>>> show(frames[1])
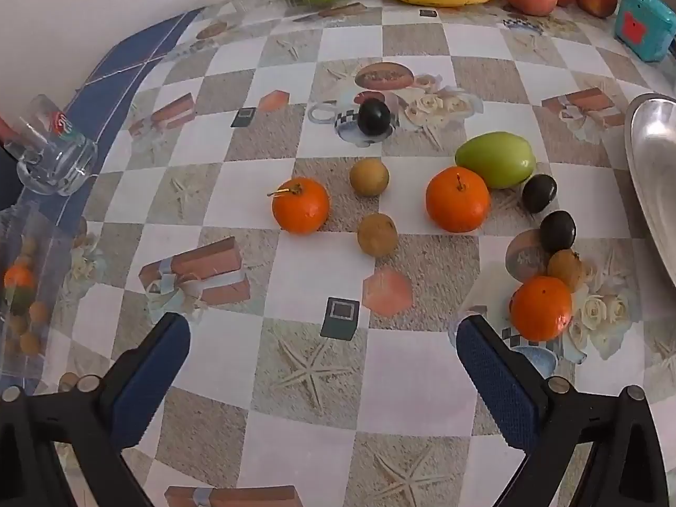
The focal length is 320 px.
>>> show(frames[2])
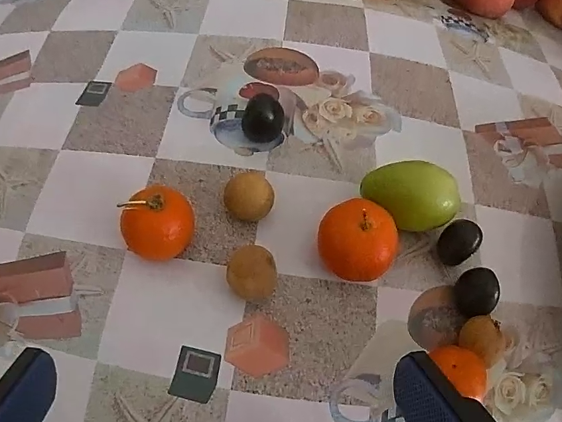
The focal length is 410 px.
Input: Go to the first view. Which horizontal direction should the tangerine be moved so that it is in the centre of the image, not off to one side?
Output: left
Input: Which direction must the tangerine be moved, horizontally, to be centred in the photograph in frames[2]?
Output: right
